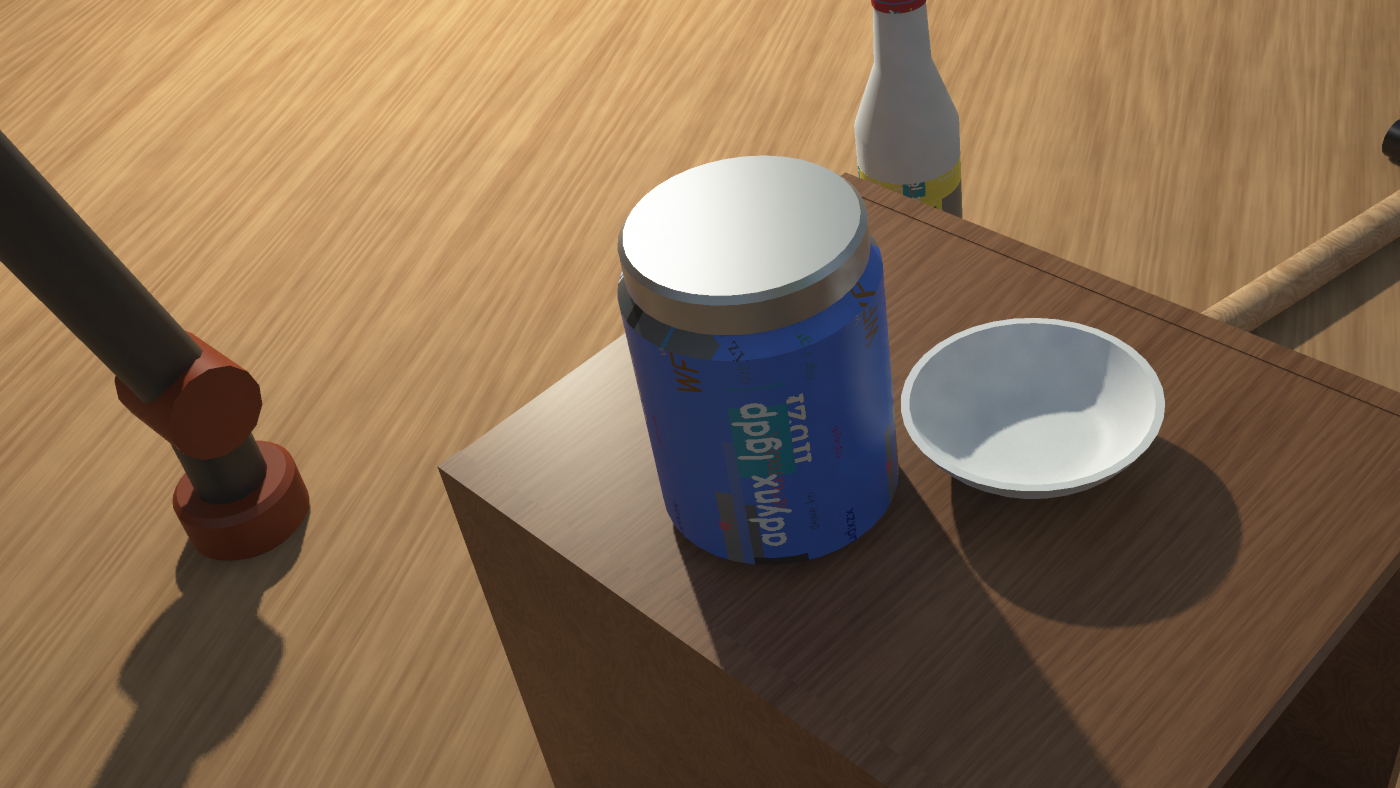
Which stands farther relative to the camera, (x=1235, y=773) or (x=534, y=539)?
(x=1235, y=773)

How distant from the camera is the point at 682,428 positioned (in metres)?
0.456

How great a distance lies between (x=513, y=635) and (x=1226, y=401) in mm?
293

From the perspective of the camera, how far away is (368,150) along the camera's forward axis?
118.9 centimetres

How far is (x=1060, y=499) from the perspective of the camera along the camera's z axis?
0.496m

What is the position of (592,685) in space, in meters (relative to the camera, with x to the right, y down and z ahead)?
(-0.041, 0.112, 0.566)

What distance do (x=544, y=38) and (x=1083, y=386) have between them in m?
0.871

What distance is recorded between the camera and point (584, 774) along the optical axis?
64.4 centimetres

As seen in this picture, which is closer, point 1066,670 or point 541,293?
point 1066,670

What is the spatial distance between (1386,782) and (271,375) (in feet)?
2.310

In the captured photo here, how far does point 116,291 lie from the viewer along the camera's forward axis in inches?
28.90

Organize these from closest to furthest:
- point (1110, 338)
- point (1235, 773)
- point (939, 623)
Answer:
point (939, 623) → point (1110, 338) → point (1235, 773)

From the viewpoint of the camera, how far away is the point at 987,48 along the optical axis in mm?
1168

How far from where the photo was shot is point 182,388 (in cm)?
77.3

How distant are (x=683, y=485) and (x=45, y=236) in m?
0.389

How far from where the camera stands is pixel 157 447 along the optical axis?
0.943 metres

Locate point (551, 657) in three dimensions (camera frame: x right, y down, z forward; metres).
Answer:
(-0.059, 0.105, 0.584)

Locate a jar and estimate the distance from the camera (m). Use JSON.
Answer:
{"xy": [761, 356], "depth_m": 0.426}
